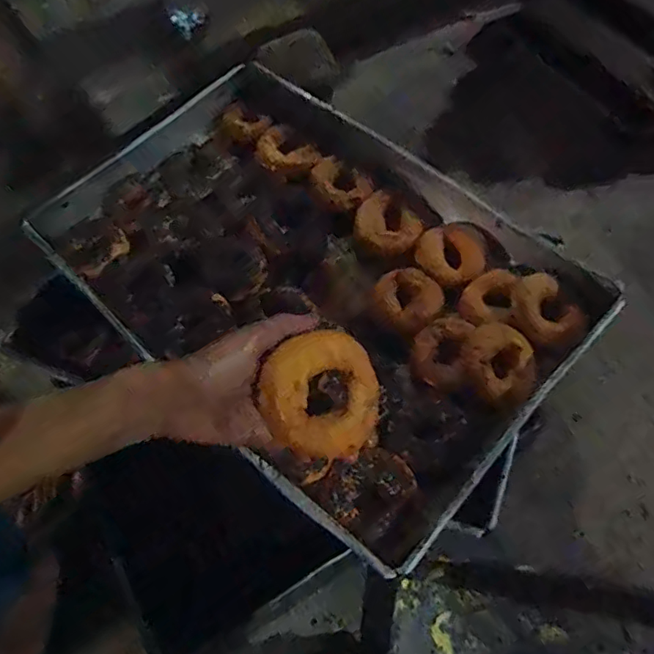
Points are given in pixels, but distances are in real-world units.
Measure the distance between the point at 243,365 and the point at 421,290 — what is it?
0.329 metres

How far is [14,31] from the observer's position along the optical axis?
89.6 cm

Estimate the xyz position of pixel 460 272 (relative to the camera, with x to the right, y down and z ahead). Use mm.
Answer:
(165, -68, 689)

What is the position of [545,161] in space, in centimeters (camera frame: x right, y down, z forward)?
(43.2, -32.7, 110.1)

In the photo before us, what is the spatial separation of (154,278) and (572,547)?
2.063 ft

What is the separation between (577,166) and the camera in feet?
3.634

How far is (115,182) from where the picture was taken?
759 mm

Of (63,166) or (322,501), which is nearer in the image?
(322,501)

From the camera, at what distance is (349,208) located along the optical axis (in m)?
0.743

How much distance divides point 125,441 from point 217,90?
601 mm

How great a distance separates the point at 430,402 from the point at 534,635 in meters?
0.310

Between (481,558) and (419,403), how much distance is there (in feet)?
0.774

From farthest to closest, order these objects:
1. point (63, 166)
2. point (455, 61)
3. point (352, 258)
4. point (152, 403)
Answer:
1. point (455, 61)
2. point (63, 166)
3. point (352, 258)
4. point (152, 403)

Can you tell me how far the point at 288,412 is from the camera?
385 mm

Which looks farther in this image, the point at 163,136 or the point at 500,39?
the point at 500,39

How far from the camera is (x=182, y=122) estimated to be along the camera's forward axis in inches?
31.24

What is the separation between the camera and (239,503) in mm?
689

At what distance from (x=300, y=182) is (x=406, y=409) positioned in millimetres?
352

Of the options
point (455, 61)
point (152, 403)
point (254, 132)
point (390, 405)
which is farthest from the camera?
point (455, 61)

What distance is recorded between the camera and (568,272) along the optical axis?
25.84 inches

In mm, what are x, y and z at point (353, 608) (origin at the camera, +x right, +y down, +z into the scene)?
(32, 342, 674)

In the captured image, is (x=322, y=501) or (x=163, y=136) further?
(x=163, y=136)

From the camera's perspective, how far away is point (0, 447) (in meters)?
0.365
